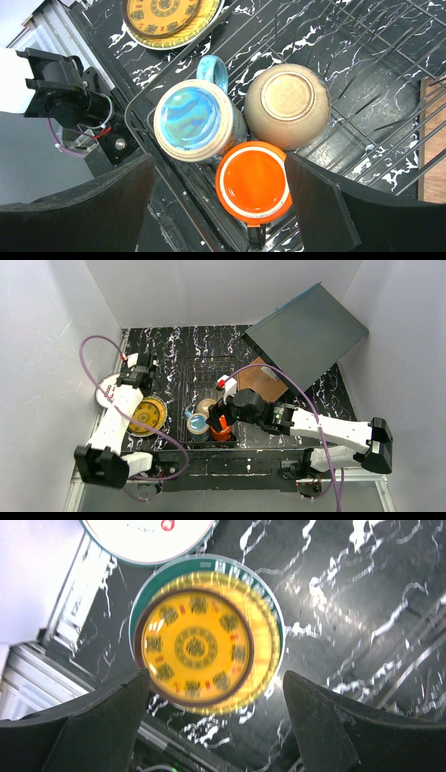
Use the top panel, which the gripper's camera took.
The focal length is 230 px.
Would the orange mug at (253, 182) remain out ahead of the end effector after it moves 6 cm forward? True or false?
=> False
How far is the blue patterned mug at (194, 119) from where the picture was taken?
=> 22.2 cm
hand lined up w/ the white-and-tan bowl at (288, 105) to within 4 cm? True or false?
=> False
